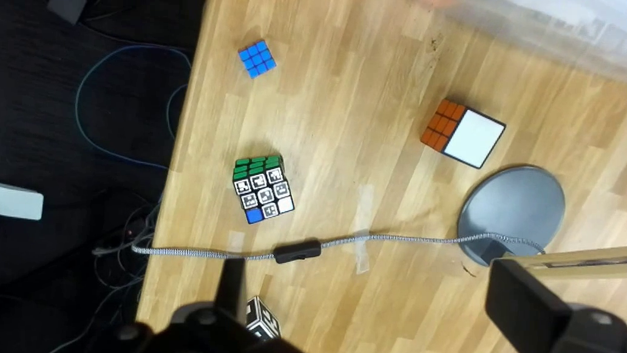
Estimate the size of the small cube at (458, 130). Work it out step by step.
True size ≈ 7.6 cm
Edges: (431, 117), (492, 148)
Size in pixels = √((492 − 431)² + (148 − 117)²) = 68 px
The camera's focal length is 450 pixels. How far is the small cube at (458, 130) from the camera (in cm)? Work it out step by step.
Depth = focal length × true size / size in pixels = 450 × 7.6 / 68 = 50.3 cm
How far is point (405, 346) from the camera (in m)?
0.67
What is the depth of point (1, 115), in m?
1.13
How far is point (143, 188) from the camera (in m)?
1.27
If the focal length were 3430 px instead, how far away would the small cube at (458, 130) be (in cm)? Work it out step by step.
Depth = focal length × true size / size in pixels = 3430 × 7.6 / 68 = 383.4 cm
